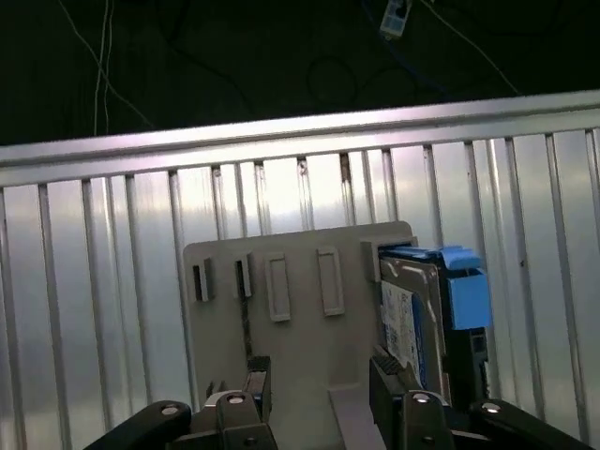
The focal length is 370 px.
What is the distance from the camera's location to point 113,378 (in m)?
0.33

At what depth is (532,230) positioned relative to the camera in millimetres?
346

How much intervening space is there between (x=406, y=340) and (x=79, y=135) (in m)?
1.23

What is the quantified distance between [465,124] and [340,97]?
864 mm

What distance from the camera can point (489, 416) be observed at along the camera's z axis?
0.11m

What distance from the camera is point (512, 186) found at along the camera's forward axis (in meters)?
0.35

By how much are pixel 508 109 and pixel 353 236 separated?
0.624ft

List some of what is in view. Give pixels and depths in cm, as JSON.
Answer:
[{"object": "disk", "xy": [412, 320], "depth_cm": 23.1}, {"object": "tray", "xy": [300, 272], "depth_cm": 32.9}]

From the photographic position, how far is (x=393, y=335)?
282 mm

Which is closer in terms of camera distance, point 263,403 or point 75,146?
point 263,403

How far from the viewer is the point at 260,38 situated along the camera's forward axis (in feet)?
3.79

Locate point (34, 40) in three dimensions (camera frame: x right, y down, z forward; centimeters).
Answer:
(-83.1, -59.4, 116.0)

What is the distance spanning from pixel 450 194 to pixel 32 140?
4.224 ft

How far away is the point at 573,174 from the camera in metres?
0.35

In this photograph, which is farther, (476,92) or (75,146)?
(476,92)

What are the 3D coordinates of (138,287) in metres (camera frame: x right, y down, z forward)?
(-0.144, 0.053, 0.336)

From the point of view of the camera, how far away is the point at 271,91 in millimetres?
1153

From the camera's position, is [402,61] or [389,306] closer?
[389,306]
